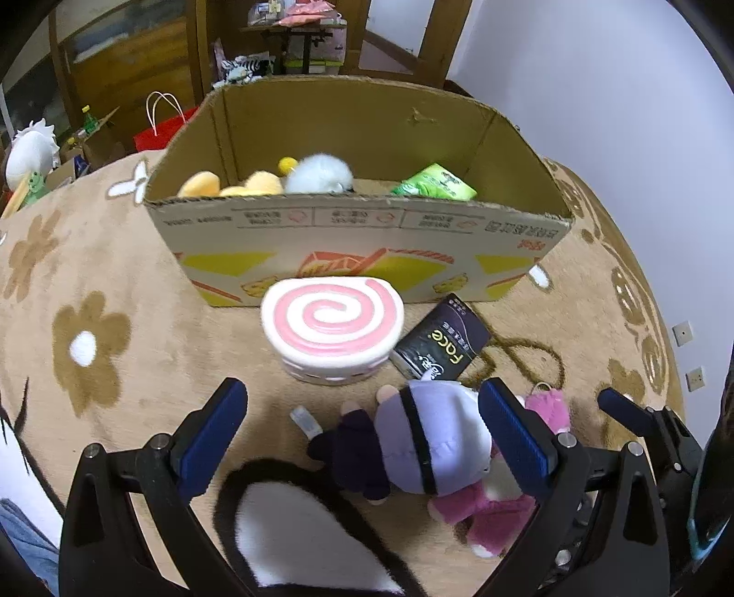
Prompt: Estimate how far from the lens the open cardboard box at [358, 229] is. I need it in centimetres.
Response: 13.0 cm.

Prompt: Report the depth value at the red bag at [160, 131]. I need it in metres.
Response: 0.525 m.

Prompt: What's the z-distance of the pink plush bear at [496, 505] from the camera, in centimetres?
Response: 12.5 cm.

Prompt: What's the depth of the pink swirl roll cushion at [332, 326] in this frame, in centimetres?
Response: 14.5 cm.

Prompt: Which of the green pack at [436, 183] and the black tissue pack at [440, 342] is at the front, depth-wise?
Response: The black tissue pack.

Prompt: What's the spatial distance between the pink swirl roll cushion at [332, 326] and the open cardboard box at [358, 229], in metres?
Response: 0.051 m.

